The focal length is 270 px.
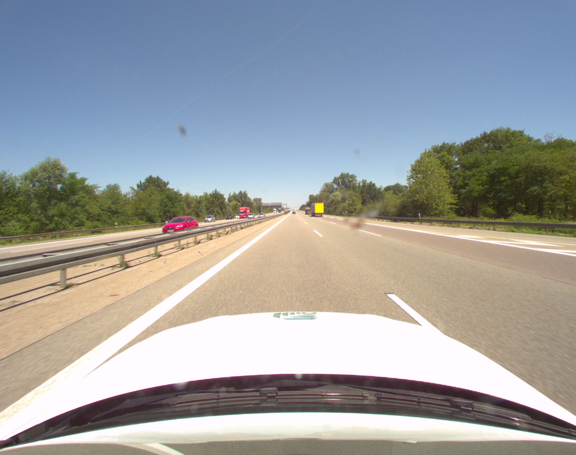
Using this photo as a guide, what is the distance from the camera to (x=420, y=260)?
8.41 metres

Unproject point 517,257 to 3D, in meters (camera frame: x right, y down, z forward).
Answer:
(7.30, 0.93, 8.55)

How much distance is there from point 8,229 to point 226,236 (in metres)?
27.8

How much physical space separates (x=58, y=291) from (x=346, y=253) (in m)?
8.05

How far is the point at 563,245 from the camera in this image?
439 inches

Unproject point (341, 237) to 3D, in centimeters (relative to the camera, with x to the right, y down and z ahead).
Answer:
(312, 58, 1580)

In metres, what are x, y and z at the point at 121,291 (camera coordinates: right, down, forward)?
(-3.32, 1.25, 5.54)

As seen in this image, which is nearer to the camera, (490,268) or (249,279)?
(249,279)

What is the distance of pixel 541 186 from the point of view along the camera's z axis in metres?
35.5

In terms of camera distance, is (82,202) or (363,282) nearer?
(363,282)

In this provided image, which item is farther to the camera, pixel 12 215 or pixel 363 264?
pixel 12 215

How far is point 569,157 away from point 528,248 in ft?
128

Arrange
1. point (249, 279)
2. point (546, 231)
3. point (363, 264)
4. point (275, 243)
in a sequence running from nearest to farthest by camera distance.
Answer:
point (249, 279), point (363, 264), point (275, 243), point (546, 231)

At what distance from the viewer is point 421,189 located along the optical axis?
116ft

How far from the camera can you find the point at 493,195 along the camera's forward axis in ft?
141

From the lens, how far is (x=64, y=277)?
7065 millimetres

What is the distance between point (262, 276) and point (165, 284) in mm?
2107

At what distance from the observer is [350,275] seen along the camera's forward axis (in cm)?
652

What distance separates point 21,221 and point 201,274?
37592 mm

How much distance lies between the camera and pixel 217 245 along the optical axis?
511 inches

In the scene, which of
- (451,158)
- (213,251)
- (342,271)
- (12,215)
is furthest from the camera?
(451,158)

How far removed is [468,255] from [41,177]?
1684 inches

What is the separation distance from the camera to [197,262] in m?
8.58
